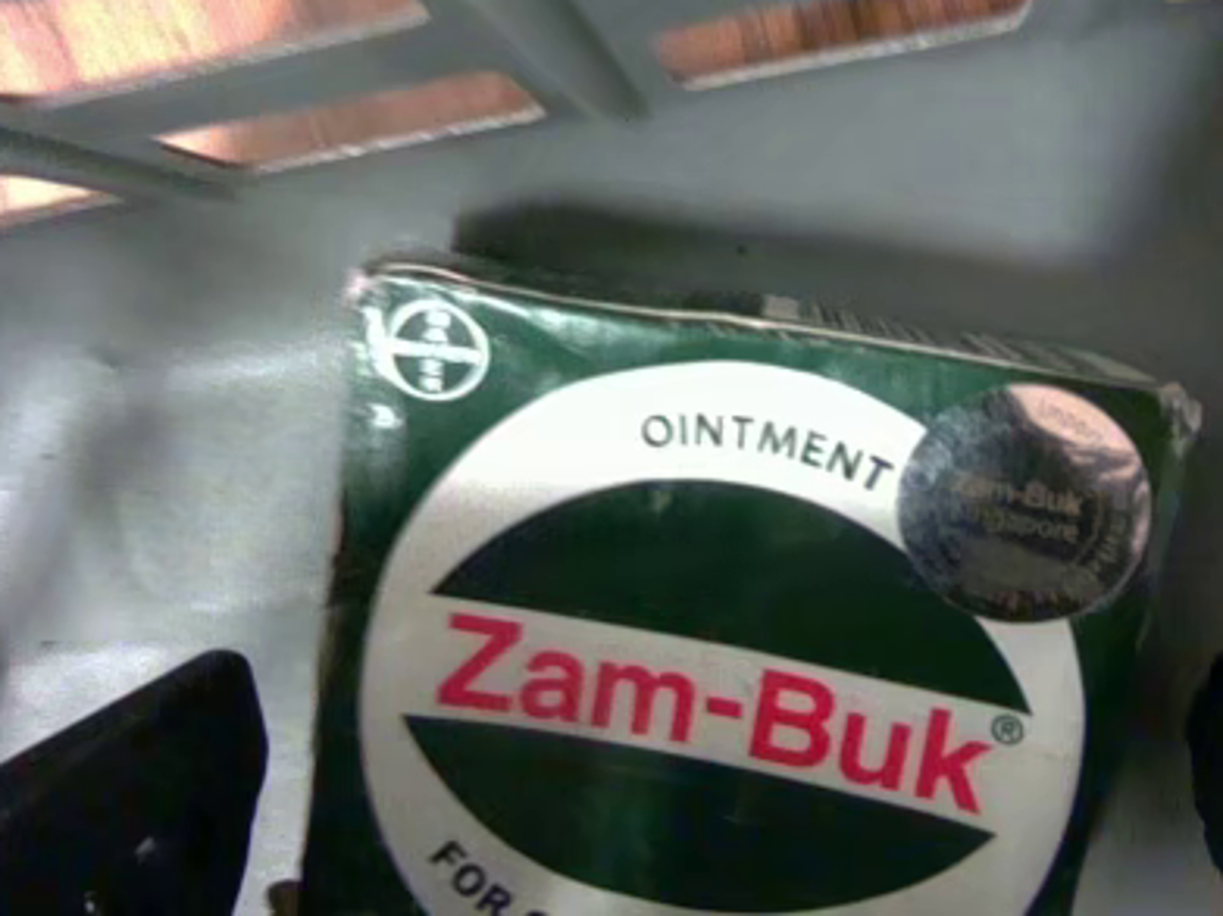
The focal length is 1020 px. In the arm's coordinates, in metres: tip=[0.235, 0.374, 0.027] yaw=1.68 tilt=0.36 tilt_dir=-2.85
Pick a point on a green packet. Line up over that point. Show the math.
Green packet: at (755, 526)
Going straight down, the gripper lands at: (705, 714)
Gap right in the picture ≈ 0.005 m
Gap up in the picture ≈ 0.020 m
Picture right, in the arm's axes = (cos(yaw), sin(yaw)) = (cos(1.68), sin(1.68)) = (-0.109, 0.994)
Picture up, in the arm's axes = (-sin(yaw), cos(yaw)) = (-0.994, -0.109)
Move = gap right × picture right + gap up × picture up = 0.005 × (-0.109, 0.994) + 0.020 × (-0.994, -0.109) = (-0.020, 0.003) m
Goal = tip + move = (0.235, 0.374) + (-0.020, 0.003) = (0.215, 0.377) m
Length of the move = √((-0.020)² + 0.003²) = 0.02022 m
Lined up already (within 0.02 m)? 0.02022 ≥ 0.02, so no
